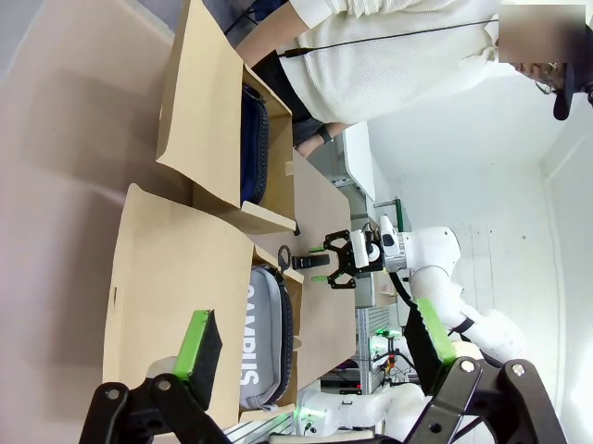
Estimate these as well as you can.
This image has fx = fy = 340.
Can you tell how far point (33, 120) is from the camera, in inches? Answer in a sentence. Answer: The range from the camera to point (33, 120) is 10.1 in.
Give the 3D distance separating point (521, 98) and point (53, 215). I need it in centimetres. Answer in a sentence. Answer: The actual distance between point (521, 98) and point (53, 215) is close to 312.7 cm.
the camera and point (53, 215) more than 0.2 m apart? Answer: Yes.
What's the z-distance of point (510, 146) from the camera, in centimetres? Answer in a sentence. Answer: In camera coordinates, point (510, 146) has a depth of 291.1 cm.
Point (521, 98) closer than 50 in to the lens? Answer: No.
